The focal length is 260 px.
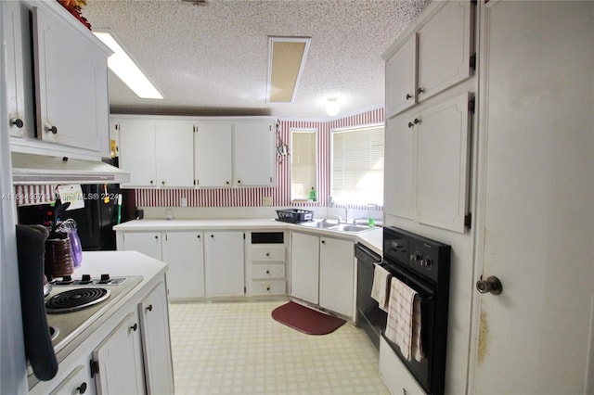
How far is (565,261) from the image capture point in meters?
0.72

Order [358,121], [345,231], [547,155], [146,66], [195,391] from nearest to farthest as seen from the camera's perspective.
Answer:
[547,155], [195,391], [146,66], [345,231], [358,121]

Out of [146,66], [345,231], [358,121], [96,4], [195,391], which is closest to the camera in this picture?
[96,4]

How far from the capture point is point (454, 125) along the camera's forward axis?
1.12m

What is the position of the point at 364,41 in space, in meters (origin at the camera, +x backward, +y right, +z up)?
(-1.75, 0.45, 1.05)

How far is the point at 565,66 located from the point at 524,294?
68 cm

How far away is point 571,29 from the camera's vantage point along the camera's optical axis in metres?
0.70

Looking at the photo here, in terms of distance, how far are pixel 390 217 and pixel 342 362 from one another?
1.26m

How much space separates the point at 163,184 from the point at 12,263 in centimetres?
301

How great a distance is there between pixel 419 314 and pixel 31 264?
4.76 ft

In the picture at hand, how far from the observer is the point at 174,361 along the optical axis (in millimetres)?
2084

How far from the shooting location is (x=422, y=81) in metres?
1.35

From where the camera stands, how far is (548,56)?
2.46 ft

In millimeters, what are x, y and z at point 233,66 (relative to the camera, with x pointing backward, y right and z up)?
(-2115, -517, 1069)

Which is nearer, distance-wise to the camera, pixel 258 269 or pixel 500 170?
pixel 500 170

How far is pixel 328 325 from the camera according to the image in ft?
8.52

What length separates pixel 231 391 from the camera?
5.86ft

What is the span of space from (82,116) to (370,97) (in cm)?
254

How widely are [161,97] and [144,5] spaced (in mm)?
1699

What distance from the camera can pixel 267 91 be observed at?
2684mm

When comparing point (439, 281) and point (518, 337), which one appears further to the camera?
point (439, 281)

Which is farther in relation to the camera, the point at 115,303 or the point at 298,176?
the point at 298,176

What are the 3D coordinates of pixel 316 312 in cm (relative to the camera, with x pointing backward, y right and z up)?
(-289, 22, -127)
